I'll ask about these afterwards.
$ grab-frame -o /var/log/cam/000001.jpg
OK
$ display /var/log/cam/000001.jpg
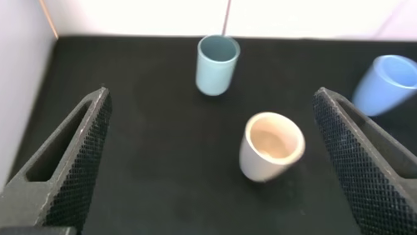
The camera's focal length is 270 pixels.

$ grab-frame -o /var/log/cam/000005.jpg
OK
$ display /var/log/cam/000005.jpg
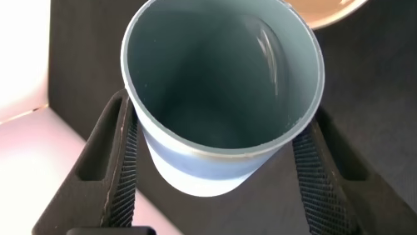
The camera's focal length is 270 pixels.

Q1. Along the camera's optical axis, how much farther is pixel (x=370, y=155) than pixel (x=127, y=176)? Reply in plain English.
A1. Around 157 mm, I think.

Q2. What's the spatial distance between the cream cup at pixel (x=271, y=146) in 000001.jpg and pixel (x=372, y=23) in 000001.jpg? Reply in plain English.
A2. Roughly 453 mm.

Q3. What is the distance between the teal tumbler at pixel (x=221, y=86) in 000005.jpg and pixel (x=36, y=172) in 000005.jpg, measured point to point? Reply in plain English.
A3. That's roughly 410 mm.

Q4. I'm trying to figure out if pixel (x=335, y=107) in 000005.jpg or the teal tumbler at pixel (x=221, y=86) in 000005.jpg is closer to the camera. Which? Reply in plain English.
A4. The teal tumbler at pixel (x=221, y=86) in 000005.jpg is closest.

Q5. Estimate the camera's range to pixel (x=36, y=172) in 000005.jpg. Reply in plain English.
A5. It's roughly 422 mm from the lens.

